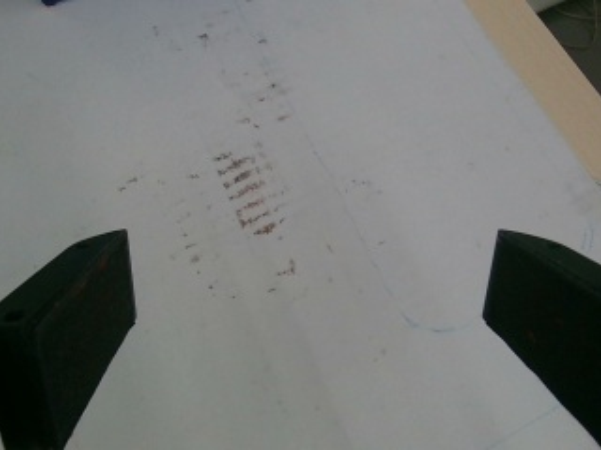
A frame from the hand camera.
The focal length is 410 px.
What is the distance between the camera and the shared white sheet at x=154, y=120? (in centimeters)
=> I'd estimate 31.3 cm.
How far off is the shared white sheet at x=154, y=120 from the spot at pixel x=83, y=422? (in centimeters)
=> Somewhere around 21.7 cm.
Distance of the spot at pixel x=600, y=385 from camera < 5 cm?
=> no
